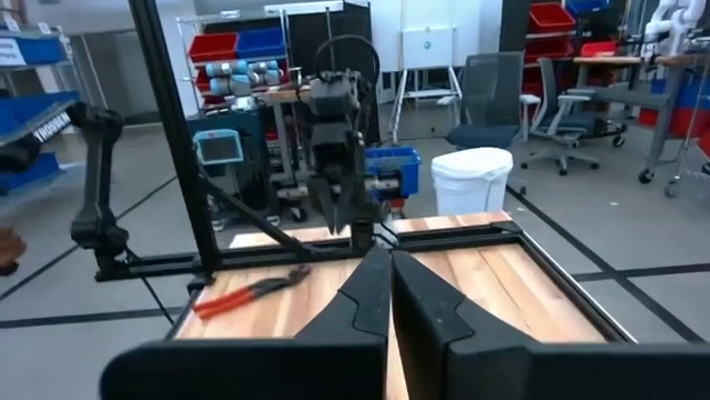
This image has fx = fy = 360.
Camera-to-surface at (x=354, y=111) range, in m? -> approximately 0.49m
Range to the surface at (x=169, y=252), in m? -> approximately 2.57m
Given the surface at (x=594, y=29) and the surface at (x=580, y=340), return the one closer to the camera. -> the surface at (x=580, y=340)
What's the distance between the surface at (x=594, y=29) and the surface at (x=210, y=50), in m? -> approximately 4.40m
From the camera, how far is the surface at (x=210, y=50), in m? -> approximately 4.19m
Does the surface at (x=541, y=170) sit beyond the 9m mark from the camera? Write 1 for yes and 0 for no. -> 0
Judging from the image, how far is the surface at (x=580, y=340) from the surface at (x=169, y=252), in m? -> approximately 2.64m
